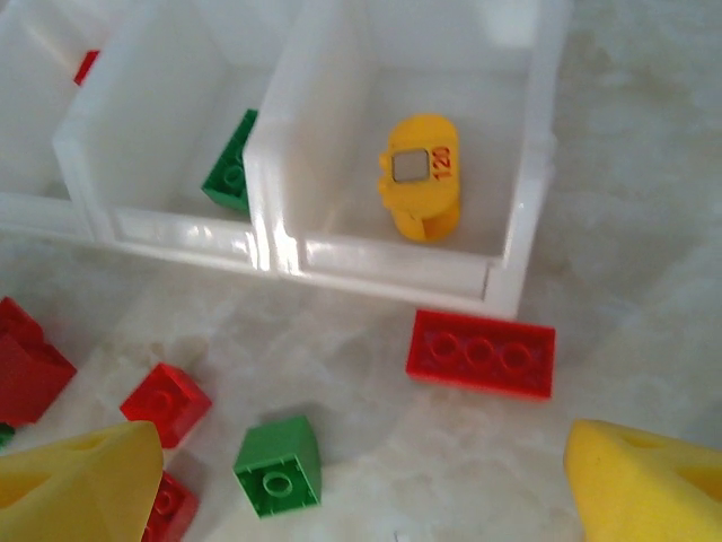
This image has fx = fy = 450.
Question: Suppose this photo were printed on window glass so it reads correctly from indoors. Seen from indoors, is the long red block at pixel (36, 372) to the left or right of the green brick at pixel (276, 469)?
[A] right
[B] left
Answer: [B] left

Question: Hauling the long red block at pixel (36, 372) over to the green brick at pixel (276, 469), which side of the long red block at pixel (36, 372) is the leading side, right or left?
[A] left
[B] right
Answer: [B] right

